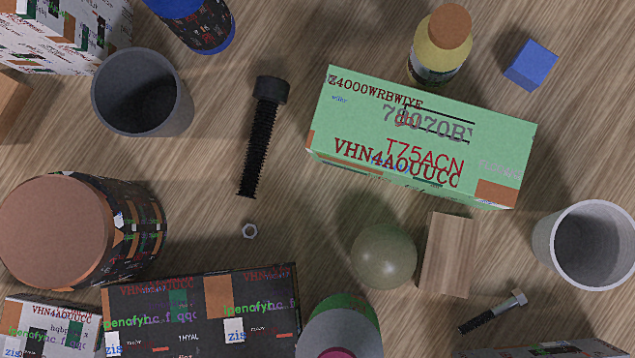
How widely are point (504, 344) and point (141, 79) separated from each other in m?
0.39

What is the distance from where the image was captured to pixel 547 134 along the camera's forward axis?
0.52 metres

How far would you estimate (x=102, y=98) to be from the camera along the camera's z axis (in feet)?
1.59

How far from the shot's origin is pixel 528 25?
20.84 inches

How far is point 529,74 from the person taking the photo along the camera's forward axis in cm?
49.6

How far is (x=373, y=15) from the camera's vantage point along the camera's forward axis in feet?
1.77

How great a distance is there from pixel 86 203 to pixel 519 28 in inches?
15.47

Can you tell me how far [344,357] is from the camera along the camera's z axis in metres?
0.35

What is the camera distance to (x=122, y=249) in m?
0.44

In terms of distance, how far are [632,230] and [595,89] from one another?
15.2 cm

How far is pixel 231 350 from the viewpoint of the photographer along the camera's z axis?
1.610ft

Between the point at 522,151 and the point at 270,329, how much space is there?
0.812 ft

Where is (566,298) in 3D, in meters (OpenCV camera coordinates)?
(0.222, 0.106, 0.510)

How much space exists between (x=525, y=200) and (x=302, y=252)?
20.6 cm

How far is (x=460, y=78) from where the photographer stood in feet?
1.74

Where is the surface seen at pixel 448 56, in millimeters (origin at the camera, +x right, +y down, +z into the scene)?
(98, -91, 438)

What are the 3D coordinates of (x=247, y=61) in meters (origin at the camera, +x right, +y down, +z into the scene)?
(-0.063, -0.107, 0.546)
